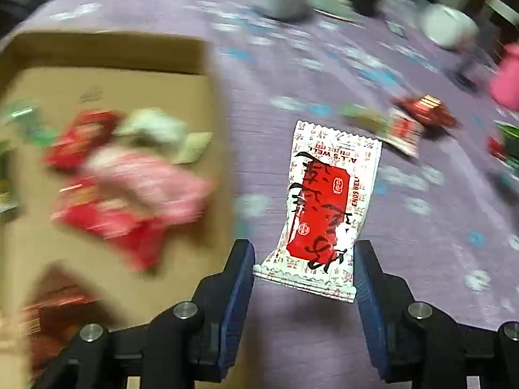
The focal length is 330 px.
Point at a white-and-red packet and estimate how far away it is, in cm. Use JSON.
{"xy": [334, 165], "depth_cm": 13.6}
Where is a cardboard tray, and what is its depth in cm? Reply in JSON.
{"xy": [69, 72], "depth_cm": 23.0}
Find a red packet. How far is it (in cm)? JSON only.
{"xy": [93, 127], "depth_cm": 17.9}
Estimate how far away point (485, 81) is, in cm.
56.0
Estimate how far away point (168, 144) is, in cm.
21.5
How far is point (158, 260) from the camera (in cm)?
15.8
